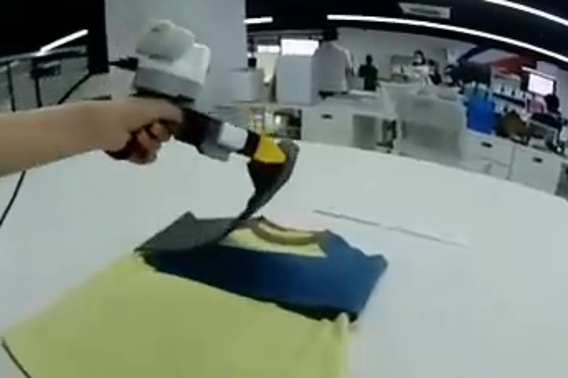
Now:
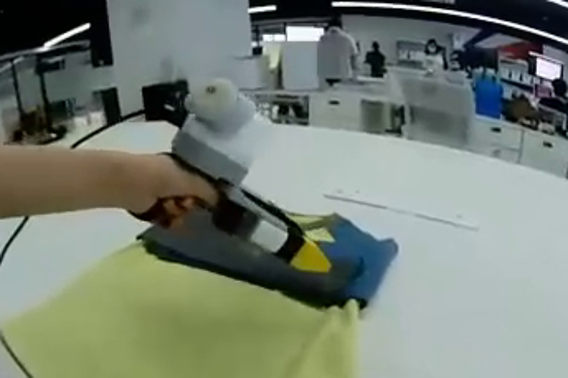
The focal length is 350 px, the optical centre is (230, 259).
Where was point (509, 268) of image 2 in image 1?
[495, 282]
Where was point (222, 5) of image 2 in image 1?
[218, 15]
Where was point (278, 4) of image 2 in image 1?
[274, 15]
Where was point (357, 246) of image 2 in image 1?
[347, 261]
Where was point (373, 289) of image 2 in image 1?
[363, 303]
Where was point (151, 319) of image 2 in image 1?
[149, 327]
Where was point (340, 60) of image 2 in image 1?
[335, 73]
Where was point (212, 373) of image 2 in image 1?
out of view
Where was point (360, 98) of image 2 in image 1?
[353, 112]
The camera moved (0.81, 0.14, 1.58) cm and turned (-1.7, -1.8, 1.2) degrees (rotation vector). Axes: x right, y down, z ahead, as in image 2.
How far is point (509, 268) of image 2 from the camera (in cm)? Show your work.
In image 1: (495, 282)
Lens distortion: too large to triangulate
Depth by eye ≈ 37.7 cm
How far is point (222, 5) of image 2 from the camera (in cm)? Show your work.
In image 1: (218, 15)
Lens distortion: too large to triangulate
Depth by eye ≈ 269.6 cm
